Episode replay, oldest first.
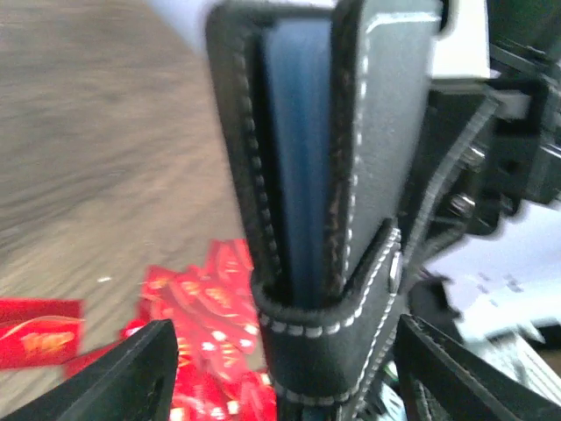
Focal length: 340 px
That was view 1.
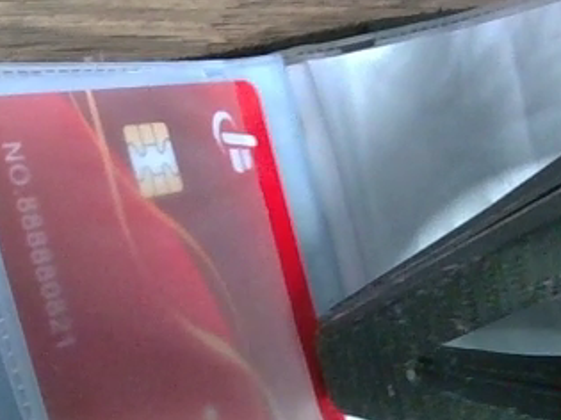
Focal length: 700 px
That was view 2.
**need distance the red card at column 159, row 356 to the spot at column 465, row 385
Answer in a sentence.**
Measured point to point, the red card at column 159, row 356 and the spot at column 465, row 385 are 48mm apart.

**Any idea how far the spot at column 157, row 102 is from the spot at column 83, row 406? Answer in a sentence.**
The actual distance between the spot at column 157, row 102 and the spot at column 83, row 406 is close to 46mm.

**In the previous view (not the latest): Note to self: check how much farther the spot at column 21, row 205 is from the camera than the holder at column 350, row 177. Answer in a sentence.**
The spot at column 21, row 205 is farther from the camera than the holder at column 350, row 177 by 262mm.

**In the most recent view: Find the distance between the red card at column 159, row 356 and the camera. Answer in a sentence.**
The range from the camera to the red card at column 159, row 356 is 95mm.

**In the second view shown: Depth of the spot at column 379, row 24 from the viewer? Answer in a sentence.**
In camera coordinates, the spot at column 379, row 24 has a depth of 148mm.

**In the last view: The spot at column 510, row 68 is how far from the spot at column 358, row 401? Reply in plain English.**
Straight-line distance, the spot at column 358, row 401 to the spot at column 510, row 68: 74mm.

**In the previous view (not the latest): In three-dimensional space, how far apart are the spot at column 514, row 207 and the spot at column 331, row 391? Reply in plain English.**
Straight-line distance, the spot at column 514, row 207 to the spot at column 331, row 391: 135mm.

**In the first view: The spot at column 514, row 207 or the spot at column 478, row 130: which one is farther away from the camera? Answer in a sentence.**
For the spot at column 514, row 207 versus the spot at column 478, row 130, the deeper object is the spot at column 514, row 207.

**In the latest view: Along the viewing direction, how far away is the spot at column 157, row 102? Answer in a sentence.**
The distance between the lens and the spot at column 157, row 102 is 105mm.

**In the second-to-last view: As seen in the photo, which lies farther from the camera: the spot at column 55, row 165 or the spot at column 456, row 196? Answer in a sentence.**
From the camera's viewpoint, the farther of the spot at column 55, row 165 and the spot at column 456, row 196 is the spot at column 55, row 165.

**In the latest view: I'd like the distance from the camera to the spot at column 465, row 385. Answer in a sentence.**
From where the picture was taken, the spot at column 465, row 385 is about 109mm away.

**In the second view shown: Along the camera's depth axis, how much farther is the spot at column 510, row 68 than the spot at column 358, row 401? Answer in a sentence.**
Compared with the spot at column 358, row 401, the spot at column 510, row 68 is farther from the lens by 31mm.

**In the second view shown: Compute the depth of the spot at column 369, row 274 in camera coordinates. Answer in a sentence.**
The distance from the camera to the spot at column 369, row 274 is 128mm.

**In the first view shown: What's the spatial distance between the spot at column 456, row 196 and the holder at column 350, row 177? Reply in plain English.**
Straight-line distance, the spot at column 456, row 196 to the holder at column 350, row 177: 109mm.

